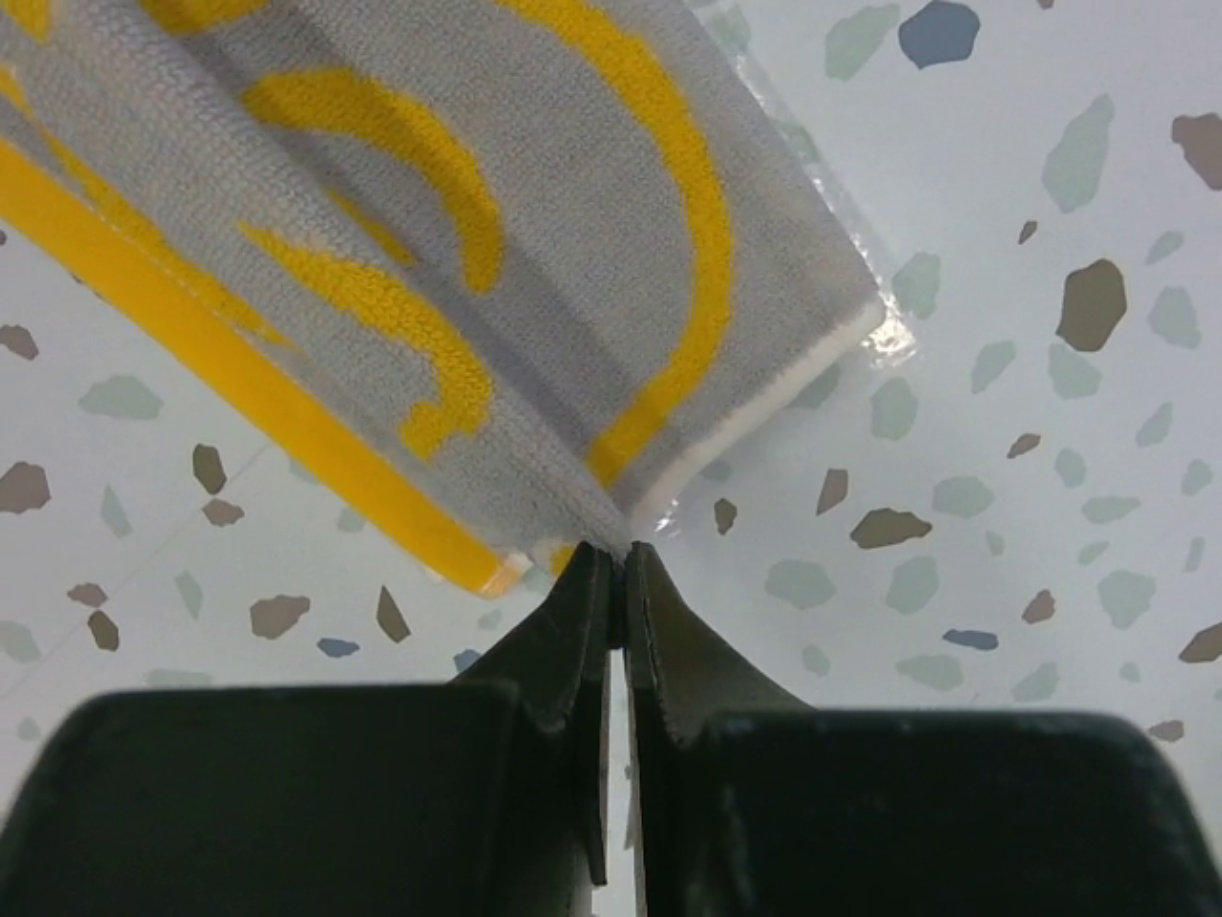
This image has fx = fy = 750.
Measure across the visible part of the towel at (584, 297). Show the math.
Actual span ≈ 17.4 cm
Edge pixels: (105, 297), (877, 297)
Span in pixels = 877 − 105 = 772 px
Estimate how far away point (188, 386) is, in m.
0.183
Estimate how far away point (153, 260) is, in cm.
16.4
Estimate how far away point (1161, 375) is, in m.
0.179
